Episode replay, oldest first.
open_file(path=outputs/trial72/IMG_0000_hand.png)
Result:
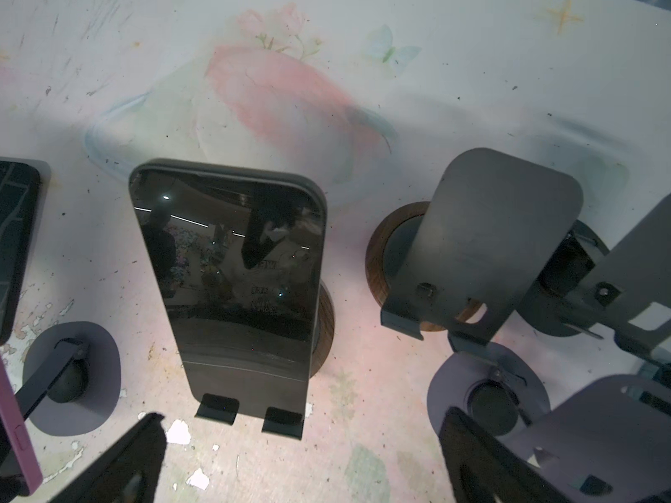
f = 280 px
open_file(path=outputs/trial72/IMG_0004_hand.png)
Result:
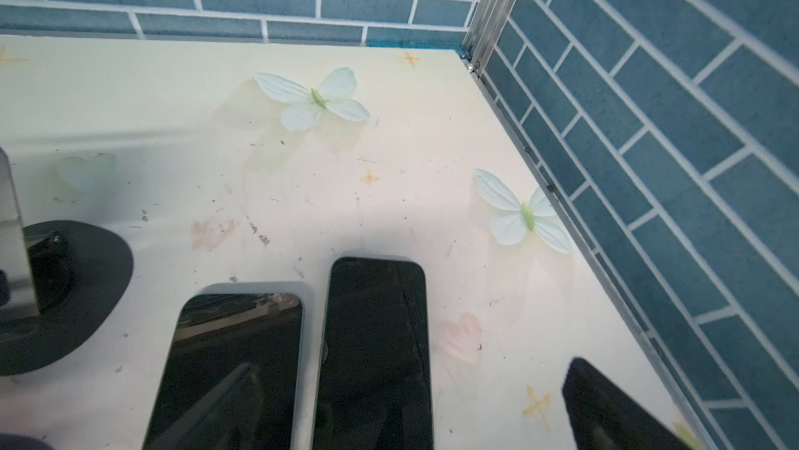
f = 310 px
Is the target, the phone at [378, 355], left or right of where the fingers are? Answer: left
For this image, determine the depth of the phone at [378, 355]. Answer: 20.2cm
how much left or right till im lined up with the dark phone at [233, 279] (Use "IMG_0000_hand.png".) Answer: left: 2.4cm
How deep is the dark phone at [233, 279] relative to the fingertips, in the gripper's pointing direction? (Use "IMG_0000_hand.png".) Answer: 3.8cm
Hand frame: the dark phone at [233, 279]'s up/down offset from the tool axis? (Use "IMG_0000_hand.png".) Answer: up: 3.0cm
